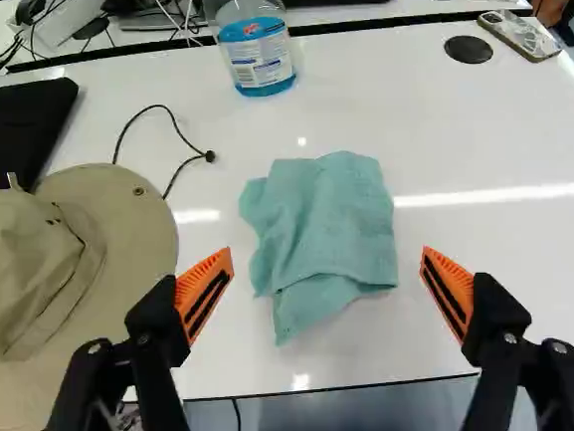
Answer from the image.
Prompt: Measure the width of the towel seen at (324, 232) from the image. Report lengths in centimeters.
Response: Best guess: 16.9 centimeters.

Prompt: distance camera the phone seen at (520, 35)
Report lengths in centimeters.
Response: About 45.6 centimeters.

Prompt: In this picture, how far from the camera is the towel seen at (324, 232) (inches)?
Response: Approximately 9.9 inches.

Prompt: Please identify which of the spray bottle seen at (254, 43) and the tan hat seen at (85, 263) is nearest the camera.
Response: The tan hat is closer.

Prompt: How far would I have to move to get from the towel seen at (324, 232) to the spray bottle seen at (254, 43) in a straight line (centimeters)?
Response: Around 29.8 centimeters.

